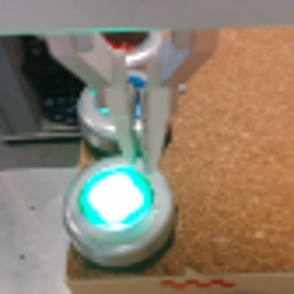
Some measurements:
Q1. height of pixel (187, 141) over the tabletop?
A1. Its height is 0.0 cm.

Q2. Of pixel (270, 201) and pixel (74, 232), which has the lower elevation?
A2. It's pixel (270, 201).

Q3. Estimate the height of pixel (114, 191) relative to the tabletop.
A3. It's 3.7 cm up.

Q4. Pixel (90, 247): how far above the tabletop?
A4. It's 2.8 cm up.

